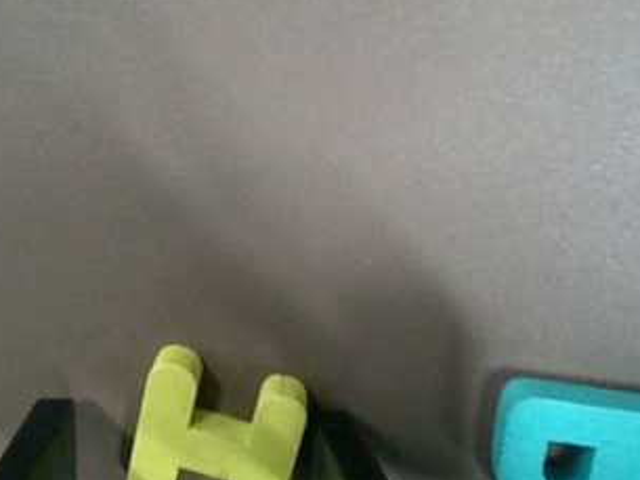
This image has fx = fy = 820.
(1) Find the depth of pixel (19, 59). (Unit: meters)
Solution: It's 0.137 m away.
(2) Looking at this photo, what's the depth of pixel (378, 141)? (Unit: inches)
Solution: About 5.4 in.
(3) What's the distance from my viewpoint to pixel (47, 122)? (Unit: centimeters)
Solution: Looks like 14.1 cm.
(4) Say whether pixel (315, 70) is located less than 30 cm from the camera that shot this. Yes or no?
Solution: yes
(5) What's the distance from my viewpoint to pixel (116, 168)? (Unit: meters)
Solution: It's roughly 0.143 m from the lens.
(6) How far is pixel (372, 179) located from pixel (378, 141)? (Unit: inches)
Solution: approx 0.3 in
